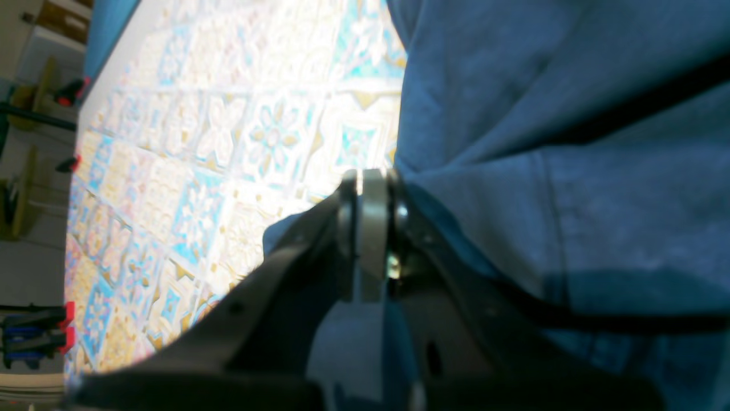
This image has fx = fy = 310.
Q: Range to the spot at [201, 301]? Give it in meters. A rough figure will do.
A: About 0.27 meters.
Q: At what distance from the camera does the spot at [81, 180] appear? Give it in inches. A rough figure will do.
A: About 22 inches.
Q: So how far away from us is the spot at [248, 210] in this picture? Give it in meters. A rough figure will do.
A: About 0.26 meters.
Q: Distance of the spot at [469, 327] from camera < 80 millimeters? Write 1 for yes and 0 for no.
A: 1
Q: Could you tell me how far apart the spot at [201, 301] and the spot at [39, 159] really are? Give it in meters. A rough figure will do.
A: About 2.14 meters.
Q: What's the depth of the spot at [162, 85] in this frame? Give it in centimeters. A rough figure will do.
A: About 43 centimeters.
